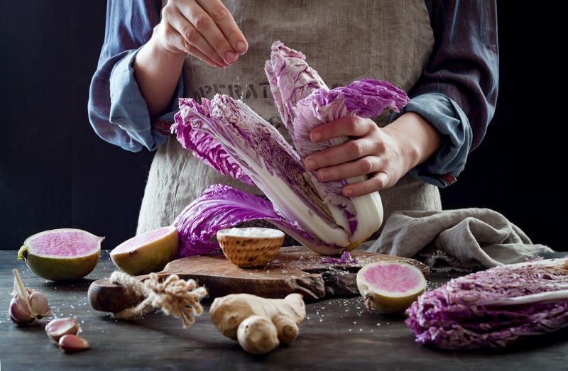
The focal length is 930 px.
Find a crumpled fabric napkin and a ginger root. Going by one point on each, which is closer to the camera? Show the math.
Crumpled fabric napkin: at (456, 239), depth ≈ 124.5 cm
Ginger root: at (258, 320), depth ≈ 89.8 cm
Depths: 89.8 < 124.5
Closer: ginger root
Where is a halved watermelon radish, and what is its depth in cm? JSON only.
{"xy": [62, 253], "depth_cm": 118.6}
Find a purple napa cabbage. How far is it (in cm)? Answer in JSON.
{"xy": [282, 161], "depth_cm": 120.2}
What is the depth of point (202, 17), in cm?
113.3
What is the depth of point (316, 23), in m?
1.366
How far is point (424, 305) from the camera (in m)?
0.937
